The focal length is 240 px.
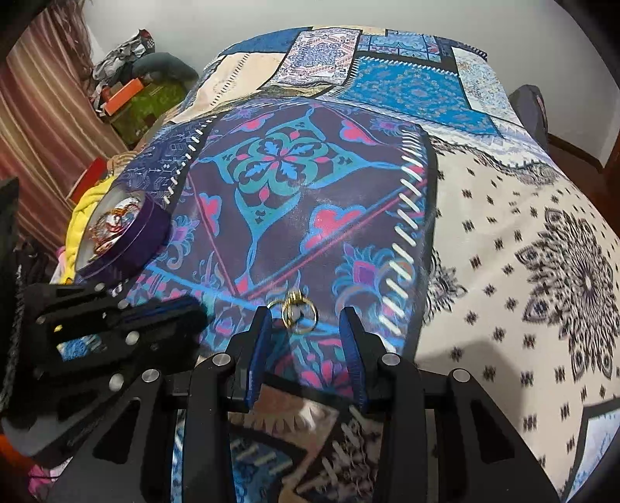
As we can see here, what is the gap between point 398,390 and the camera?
0.060 metres

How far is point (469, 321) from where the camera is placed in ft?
0.305

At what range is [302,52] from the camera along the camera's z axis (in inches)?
16.51

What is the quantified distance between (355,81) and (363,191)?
35.8cm

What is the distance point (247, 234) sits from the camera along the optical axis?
15.2 cm

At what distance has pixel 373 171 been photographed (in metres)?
0.138

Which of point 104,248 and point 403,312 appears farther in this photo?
point 104,248

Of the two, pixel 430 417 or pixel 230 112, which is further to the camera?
pixel 230 112

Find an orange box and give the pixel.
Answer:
(124, 94)

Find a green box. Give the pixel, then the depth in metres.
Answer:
(147, 104), 1.043 metres

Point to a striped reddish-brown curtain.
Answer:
(42,108)

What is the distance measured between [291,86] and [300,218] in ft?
1.098

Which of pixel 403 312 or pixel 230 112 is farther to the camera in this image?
pixel 230 112

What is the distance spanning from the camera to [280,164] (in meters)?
0.157

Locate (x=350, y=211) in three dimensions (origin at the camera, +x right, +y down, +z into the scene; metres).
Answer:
(0.028, -0.026, 0.135)

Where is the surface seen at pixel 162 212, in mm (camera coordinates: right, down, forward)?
(-117, -37, 174)

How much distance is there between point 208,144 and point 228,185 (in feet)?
0.235

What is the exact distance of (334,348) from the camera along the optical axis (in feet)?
0.385

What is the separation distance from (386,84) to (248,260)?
40.0 cm

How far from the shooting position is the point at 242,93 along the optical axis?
39.5 centimetres
